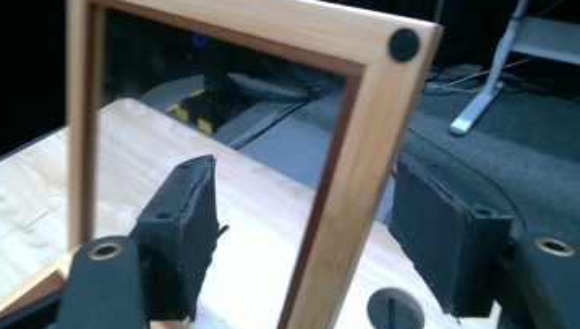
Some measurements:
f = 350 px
Question: Which is at a greater distance from the camera, the spot at (x=430, y=86) or the spot at (x=511, y=196)?
Answer: The spot at (x=430, y=86)

Question: Which is at a greater distance from the camera, the spot at (x=459, y=99) or the spot at (x=462, y=305)?
Answer: The spot at (x=459, y=99)

Question: Which is at a greater distance from the camera, the spot at (x=439, y=143) or the spot at (x=59, y=195)?
Answer: The spot at (x=439, y=143)

Question: Say the depth of the spot at (x=524, y=55).
Answer: Approx. 5.5 ft

Question: Using depth, how far is the spot at (x=462, y=305) from the spot at (x=439, y=143)?
Answer: Approx. 5.0 ft

